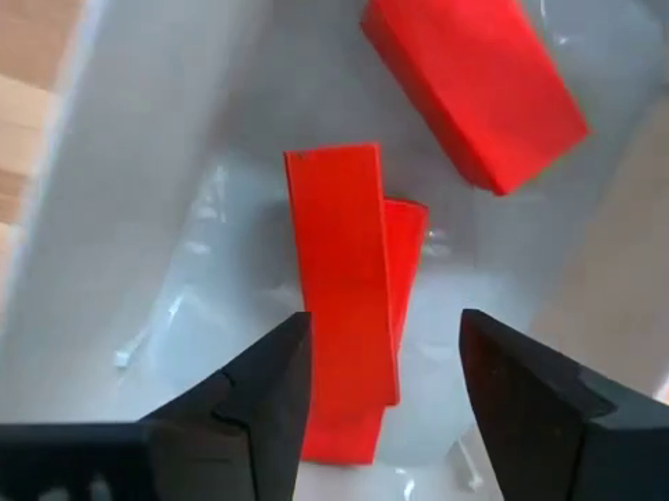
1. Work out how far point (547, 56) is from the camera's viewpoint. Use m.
0.11 meters, roughly.
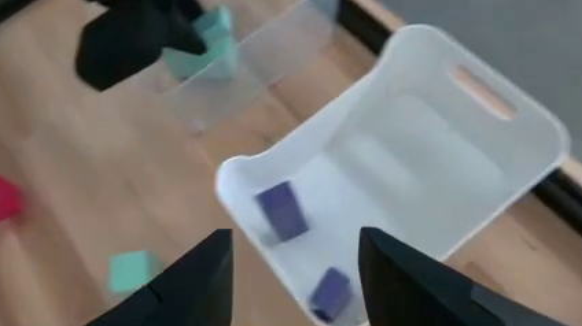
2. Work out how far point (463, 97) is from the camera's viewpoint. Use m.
0.34 meters, roughly.
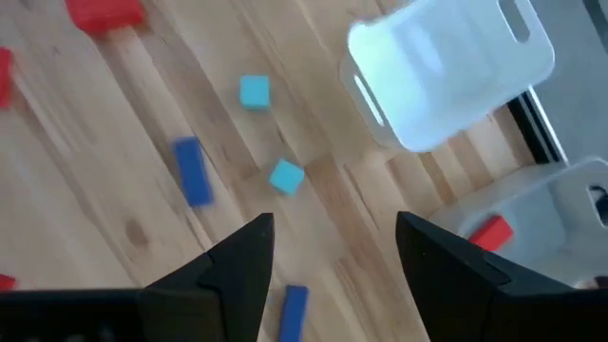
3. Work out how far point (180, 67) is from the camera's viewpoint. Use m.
0.34 meters, roughly.
